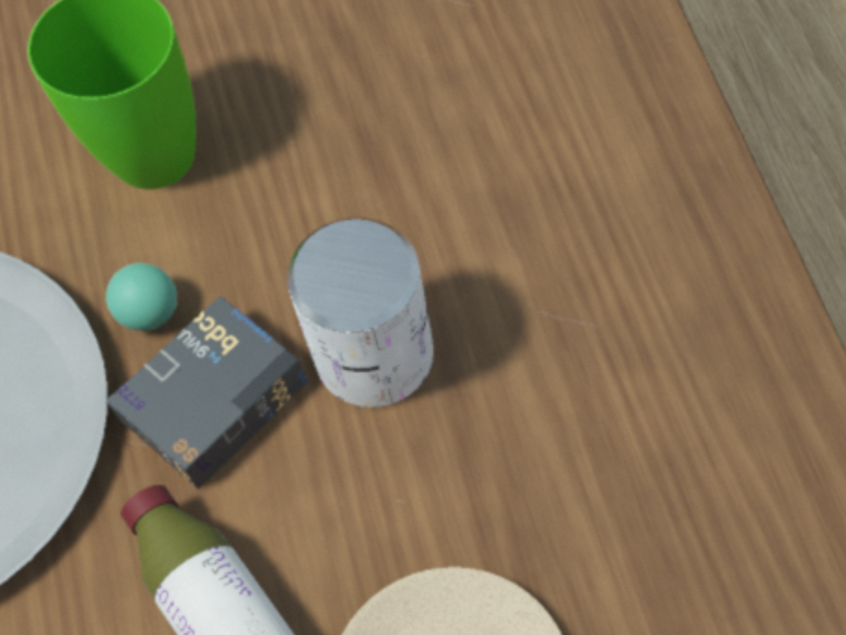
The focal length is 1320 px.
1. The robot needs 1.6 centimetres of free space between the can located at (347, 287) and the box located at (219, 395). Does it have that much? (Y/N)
N
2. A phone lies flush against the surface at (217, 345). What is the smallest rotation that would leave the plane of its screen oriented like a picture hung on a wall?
Approx. 90°
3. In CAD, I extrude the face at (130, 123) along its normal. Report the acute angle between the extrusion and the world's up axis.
Approx. 88°
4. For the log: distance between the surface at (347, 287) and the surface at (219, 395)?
Approx. 11.8 centimetres
